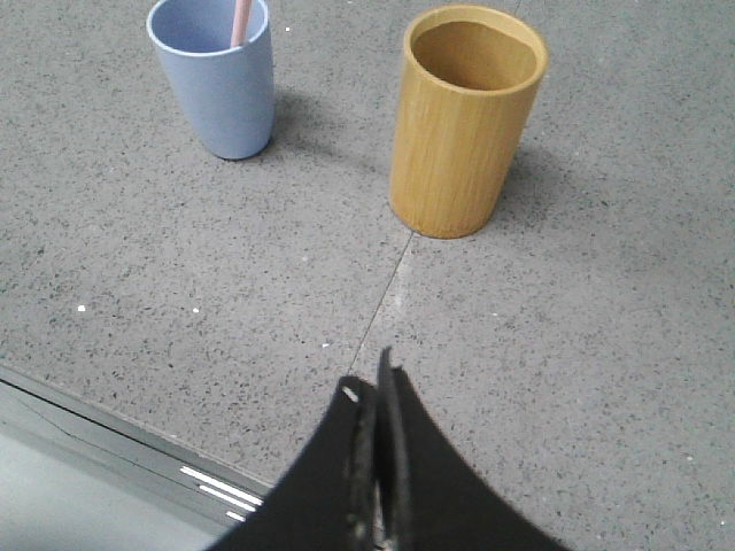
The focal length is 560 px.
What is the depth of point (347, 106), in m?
0.483
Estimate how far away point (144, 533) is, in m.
1.033
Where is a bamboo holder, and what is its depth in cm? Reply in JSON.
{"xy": [465, 121], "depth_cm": 31.4}
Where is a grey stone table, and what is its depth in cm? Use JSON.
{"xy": [597, 346], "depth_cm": 36.2}
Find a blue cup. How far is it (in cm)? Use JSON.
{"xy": [219, 80], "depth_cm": 36.4}
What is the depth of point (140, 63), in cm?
50.8
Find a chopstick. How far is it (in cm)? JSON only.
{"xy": [242, 21], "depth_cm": 34.3}
